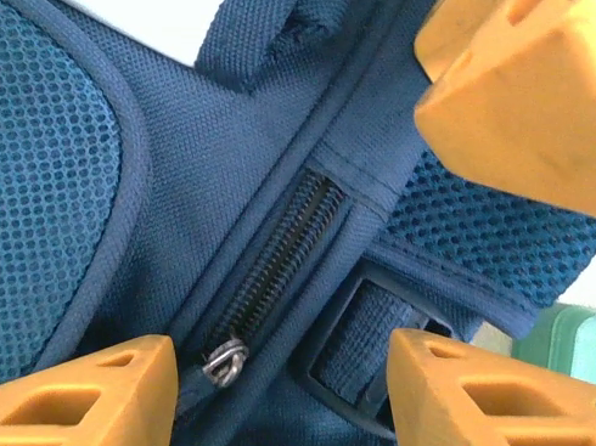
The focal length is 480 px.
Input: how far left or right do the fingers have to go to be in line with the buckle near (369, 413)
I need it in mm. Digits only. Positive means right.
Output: +19
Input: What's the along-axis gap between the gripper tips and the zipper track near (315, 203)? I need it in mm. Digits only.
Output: 24
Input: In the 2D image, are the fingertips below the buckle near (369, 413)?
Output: No.
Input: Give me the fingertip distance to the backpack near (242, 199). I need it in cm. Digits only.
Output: 3.4
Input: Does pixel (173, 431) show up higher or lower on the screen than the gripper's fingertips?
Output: Lower.
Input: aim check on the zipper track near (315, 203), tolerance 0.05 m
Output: Yes.
